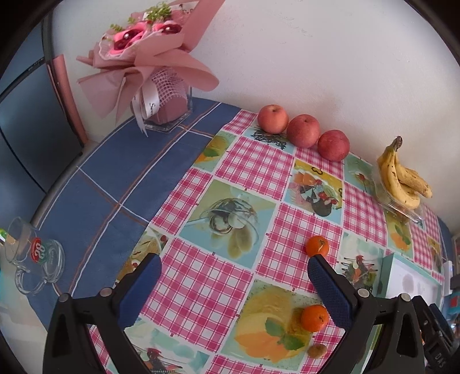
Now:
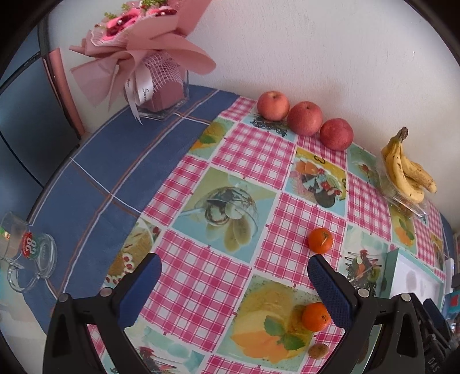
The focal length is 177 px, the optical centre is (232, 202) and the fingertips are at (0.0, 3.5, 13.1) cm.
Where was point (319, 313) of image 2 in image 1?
[316, 315]
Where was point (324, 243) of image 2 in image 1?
[320, 250]
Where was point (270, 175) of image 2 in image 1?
[270, 187]
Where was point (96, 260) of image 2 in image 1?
[105, 266]
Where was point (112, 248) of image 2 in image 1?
[121, 254]
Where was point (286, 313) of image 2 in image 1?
[286, 315]
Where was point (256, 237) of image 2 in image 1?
[257, 245]
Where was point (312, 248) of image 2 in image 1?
[309, 255]
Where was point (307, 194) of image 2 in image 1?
[304, 204]
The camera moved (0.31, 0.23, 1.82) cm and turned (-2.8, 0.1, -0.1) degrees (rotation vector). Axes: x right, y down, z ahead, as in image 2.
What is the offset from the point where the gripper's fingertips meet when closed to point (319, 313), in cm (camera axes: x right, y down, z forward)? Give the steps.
Same point in image 1: (316, 315)
Lens distortion: too large to triangulate
Estimated depth ≈ 15.5 cm
Right of the camera ≈ 9.8 cm
Down from the camera ≈ 12.7 cm
Offset = (right, down, depth) - fingertips = (9.8, 12.7, 15.5) - (0.0, 3.5, 13.1) = (9.8, 9.2, 2.4) cm
Would the fingertips close on that exact spot? no
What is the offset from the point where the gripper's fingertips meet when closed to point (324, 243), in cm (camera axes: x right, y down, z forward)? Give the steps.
Same point in image 1: (320, 250)
Lens distortion: too large to triangulate
Estimated depth ≈ 19.5 cm
Right of the camera ≈ 11.3 cm
Down from the camera ≈ 5.1 cm
Offset = (right, down, depth) - fingertips = (11.3, 5.1, 19.5) - (0.0, 3.5, 13.1) = (11.3, 1.6, 6.4) cm
Would the fingertips close on that exact spot? no
